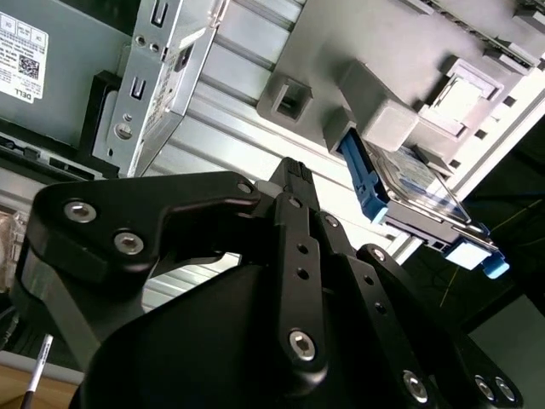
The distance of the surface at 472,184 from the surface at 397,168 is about 18 centimeters.
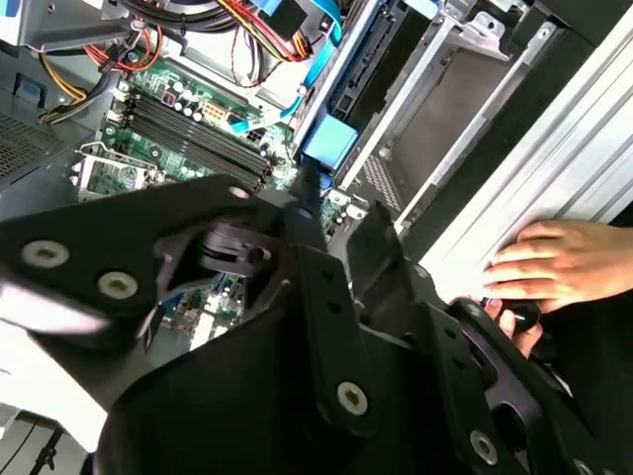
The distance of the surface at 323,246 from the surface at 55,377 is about 7 centimeters.
